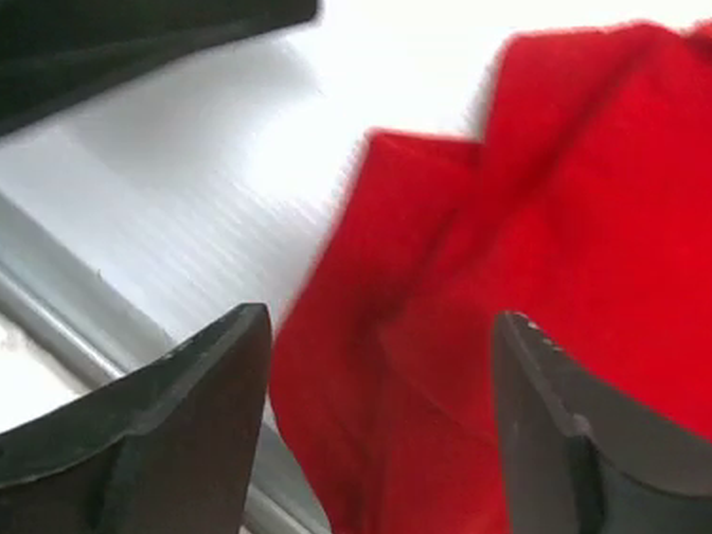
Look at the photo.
How much is the distance from the spot at column 502, row 133 to the spot at column 491, row 451?
[A] 4.6 centimeters
[B] 8.7 centimeters
[C] 2.4 centimeters
-> B
I need the actual distance from the spot at column 569, row 302 to the spot at column 74, row 194, not the on-screen one.
[A] 29.0 centimeters
[B] 4.1 centimeters
[C] 7.8 centimeters
[D] 15.1 centimeters
-> D
Which is the more faraway one, the spot at column 502, row 133 or the spot at column 129, row 8?
[A] the spot at column 502, row 133
[B] the spot at column 129, row 8
-> A
Distance of the spot at column 338, row 249 relative to the spot at column 129, row 8?
[A] 9.5 centimeters
[B] 6.1 centimeters
-> A
Can you see whether the spot at column 74, row 194 or the spot at column 569, row 302 is farther from the camera?
[A] the spot at column 74, row 194
[B] the spot at column 569, row 302
-> A
what depth is the spot at column 686, row 302 at
[A] 9.5 centimeters
[B] 4.5 centimeters
[C] 19.9 centimeters
[D] 2.2 centimeters
-> C
Checking: how far is the spot at column 338, row 249 from my camera right now?
[A] 21.2 centimeters
[B] 54.3 centimeters
[C] 33.9 centimeters
[D] 13.2 centimeters
-> A
How far away from the viewer does the spot at column 491, row 451 sit?
[A] 20.2 centimeters
[B] 32.6 centimeters
-> A
